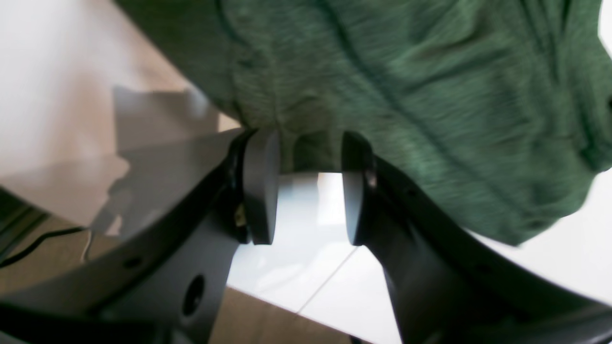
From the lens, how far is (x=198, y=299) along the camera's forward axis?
2.84 inches

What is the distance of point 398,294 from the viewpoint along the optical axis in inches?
2.98

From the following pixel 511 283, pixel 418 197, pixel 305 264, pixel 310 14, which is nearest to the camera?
pixel 511 283

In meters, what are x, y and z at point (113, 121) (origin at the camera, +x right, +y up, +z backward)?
(-0.095, 0.025, -0.127)

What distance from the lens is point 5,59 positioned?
0.106 m

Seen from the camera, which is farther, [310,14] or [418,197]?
[310,14]

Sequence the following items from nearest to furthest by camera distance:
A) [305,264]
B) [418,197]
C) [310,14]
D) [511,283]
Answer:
1. [511,283]
2. [418,197]
3. [310,14]
4. [305,264]

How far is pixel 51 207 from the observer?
13.5cm

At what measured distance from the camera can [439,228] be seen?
0.065 metres

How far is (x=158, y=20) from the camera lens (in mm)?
118

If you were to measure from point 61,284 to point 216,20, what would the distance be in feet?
0.376

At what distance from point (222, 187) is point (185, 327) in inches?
1.52

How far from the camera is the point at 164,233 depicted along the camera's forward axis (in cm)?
6.4

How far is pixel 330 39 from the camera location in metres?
0.124

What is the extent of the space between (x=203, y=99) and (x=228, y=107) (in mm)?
13

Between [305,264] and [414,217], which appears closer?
[414,217]

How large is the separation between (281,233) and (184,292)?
0.343 ft

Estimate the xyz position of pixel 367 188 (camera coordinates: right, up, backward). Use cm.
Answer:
(1.9, -0.5, -8.1)

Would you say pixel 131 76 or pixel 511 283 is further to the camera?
pixel 131 76

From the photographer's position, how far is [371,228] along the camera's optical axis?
87 millimetres

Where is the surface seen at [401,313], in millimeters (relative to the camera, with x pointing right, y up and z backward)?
(27, -41, -75)

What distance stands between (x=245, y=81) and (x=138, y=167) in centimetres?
7.3

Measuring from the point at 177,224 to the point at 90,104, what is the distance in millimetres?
99
